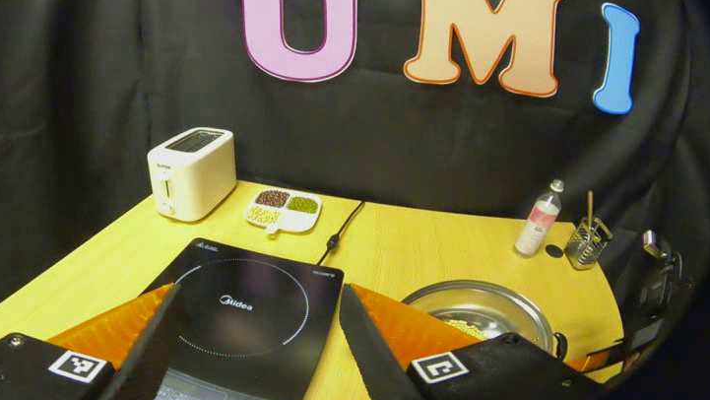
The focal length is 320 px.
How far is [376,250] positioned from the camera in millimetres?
606

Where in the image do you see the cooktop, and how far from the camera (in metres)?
[243,330], 0.344 metres

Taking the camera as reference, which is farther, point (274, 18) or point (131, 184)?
point (131, 184)

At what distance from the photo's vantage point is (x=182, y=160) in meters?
0.509

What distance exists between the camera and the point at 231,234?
0.573 meters

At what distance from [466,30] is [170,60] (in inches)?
26.97

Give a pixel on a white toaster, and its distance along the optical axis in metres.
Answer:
[190, 172], 0.516 metres

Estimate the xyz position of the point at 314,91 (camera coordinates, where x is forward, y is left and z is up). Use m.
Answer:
(0.618, 0.077, 0.257)

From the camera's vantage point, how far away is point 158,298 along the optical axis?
119 mm

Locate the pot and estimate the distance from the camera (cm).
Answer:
(480, 307), 42.7 cm

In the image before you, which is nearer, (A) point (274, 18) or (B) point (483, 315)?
(B) point (483, 315)

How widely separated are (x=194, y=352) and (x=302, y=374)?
0.128m

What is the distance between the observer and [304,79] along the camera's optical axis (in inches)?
23.74

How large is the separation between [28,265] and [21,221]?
135 mm

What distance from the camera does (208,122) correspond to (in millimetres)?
691

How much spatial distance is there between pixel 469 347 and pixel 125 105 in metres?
0.853

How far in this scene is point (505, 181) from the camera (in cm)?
68.1

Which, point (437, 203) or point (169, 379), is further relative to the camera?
point (437, 203)

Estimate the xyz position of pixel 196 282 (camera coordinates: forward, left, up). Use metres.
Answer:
(0.393, 0.214, -0.141)

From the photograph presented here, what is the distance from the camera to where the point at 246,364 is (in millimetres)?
304
